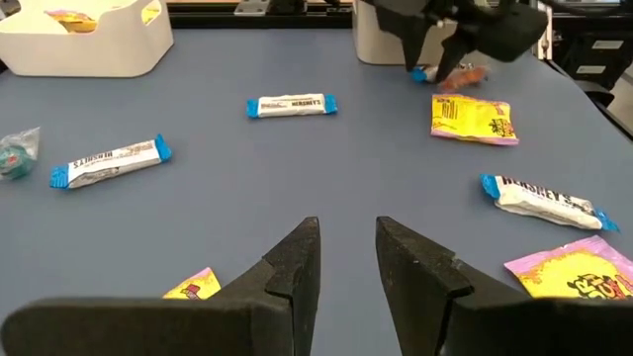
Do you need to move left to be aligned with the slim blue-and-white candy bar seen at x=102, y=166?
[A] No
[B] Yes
B
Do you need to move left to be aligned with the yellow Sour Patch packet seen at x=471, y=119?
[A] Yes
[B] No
B
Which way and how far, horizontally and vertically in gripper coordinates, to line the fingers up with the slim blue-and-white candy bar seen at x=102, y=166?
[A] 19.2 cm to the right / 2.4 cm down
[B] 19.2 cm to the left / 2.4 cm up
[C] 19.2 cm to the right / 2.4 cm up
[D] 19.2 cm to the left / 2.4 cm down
D
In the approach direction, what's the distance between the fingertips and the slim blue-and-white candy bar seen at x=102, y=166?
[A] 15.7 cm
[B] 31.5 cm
A
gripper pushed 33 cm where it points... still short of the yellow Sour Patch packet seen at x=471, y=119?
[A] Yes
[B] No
B
